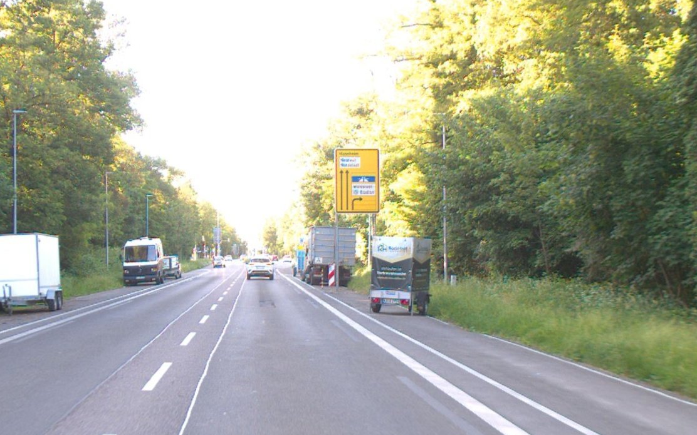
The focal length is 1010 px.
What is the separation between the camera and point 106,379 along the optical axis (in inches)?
504

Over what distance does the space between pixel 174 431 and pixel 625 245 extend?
74.2ft

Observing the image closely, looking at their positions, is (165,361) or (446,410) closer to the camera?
(446,410)

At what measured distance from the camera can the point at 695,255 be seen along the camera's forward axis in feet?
77.0

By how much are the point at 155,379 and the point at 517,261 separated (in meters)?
31.2

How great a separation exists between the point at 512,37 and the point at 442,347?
36.5 metres

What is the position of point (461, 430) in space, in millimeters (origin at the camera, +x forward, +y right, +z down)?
(9376, 1044, 1879)

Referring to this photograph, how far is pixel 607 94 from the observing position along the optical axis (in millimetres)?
27308

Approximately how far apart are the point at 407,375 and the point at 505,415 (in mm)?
3404

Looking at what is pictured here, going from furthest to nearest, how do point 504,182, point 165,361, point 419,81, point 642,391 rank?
point 419,81, point 504,182, point 165,361, point 642,391

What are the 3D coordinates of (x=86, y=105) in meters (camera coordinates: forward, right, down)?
(62.76, -16.40, -6.71)

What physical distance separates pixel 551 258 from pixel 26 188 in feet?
98.0

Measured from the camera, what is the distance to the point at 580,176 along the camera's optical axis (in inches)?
1055

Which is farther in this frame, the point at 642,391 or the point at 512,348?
the point at 512,348

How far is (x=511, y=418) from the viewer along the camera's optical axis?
10129mm

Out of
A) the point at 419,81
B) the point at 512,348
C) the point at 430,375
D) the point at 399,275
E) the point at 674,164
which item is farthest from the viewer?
the point at 419,81

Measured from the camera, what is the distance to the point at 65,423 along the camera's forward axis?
9.39 meters

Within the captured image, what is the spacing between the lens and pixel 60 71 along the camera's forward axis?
68.5 meters

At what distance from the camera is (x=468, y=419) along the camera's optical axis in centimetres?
1000

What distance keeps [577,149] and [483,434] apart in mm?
20723

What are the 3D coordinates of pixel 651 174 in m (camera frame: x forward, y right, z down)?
(25.00, 7.28, -0.97)

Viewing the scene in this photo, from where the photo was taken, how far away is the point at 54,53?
203 feet
